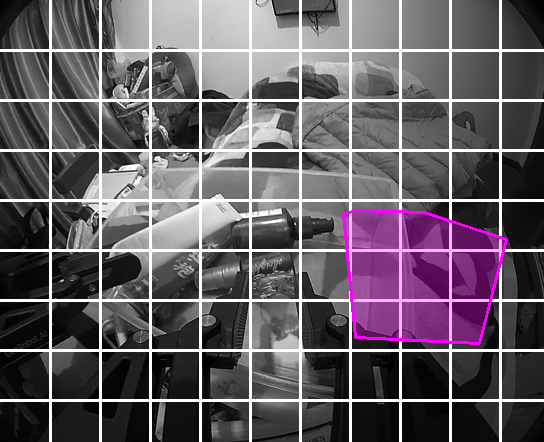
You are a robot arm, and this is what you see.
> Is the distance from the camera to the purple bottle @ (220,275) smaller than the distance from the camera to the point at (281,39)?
yes
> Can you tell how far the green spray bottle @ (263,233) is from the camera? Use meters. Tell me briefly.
It's roughly 0.189 metres from the lens.
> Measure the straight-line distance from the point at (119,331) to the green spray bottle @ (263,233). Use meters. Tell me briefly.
roughly 0.172 metres
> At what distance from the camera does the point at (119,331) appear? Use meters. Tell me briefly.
Roughly 0.152 metres.
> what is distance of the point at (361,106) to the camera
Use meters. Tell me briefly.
About 0.413 metres from the camera.
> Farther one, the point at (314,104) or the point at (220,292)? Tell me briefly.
The point at (314,104) is farther.
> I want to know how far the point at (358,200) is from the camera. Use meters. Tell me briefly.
Estimated at 0.185 metres.
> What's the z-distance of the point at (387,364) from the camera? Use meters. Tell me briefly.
Roughly 0.060 metres.
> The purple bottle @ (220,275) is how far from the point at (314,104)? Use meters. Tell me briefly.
Straight line: 0.557 metres.
